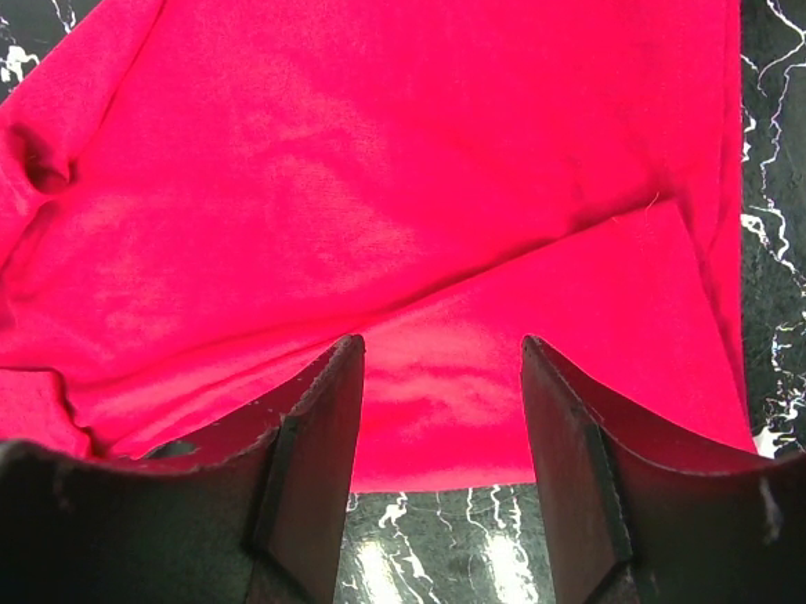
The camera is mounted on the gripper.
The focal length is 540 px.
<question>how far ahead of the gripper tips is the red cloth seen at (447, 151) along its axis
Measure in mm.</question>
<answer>124 millimetres.</answer>
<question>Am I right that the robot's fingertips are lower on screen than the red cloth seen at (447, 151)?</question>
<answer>Yes.</answer>
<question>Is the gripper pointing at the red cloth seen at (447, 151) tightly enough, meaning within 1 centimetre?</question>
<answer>No.</answer>
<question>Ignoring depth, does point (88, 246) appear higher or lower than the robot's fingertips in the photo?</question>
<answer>Higher.</answer>
